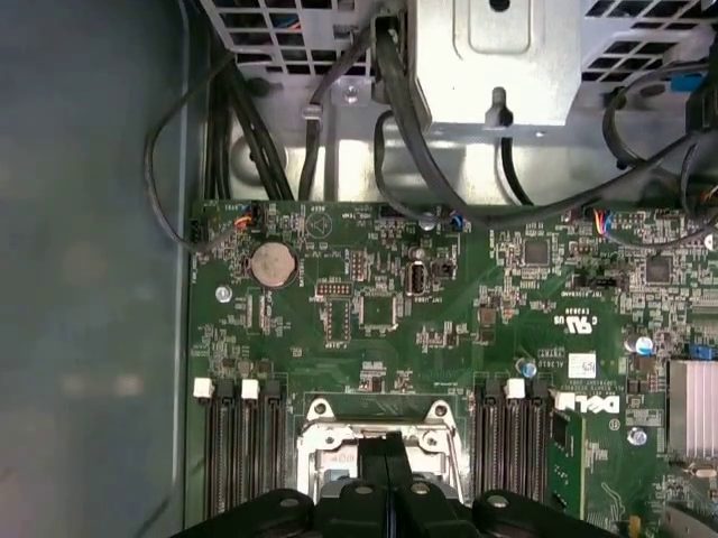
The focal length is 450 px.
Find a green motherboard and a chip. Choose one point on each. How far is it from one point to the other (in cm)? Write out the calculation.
Green motherboard: pixel (542, 330), depth ~ 20.8 cm
Chip: pixel (534, 247), depth ~ 20.9 cm
Offset across the image ~ 3.9 cm
Depth offset = 20.9 - 20.8 = 0.1 cm
Straight-line distance = sqrt(offset across the image**2 + depth offset**2) = sqrt(3.9**2 + 0.1**2) = 3.9 cm
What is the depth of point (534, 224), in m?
0.209
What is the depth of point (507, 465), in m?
0.203
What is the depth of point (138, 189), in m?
0.164
